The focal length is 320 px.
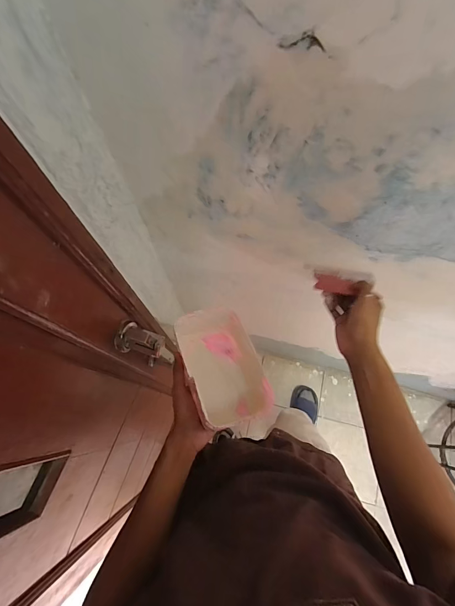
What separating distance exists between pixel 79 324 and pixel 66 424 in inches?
6.32

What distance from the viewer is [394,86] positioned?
32.6cm

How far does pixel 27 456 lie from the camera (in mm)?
383

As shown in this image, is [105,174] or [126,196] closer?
[105,174]

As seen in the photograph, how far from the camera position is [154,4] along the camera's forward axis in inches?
12.64

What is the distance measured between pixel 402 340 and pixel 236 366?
0.803 m

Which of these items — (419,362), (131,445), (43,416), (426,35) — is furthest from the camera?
(419,362)

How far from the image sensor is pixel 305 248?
0.636 metres

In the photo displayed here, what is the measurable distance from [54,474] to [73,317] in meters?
0.260

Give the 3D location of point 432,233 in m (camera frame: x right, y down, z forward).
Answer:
(0.320, -0.109, 0.504)

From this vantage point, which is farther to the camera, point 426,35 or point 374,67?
point 374,67

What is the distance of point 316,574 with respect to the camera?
272 millimetres

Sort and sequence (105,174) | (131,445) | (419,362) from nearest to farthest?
(105,174) < (131,445) < (419,362)

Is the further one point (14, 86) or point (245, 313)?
point (245, 313)

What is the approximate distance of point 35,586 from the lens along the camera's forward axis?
1.655ft

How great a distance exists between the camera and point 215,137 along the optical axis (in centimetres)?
44.7

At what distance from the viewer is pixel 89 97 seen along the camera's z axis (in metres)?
0.442

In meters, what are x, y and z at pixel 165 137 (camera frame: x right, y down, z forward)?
(-0.091, -0.246, 0.479)

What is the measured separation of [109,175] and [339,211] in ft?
1.263

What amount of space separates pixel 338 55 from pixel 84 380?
0.488m

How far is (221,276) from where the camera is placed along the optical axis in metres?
0.879

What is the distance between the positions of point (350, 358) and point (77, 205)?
46.6cm

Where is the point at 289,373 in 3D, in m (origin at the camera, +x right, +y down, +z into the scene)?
(0.294, 0.336, 1.541)
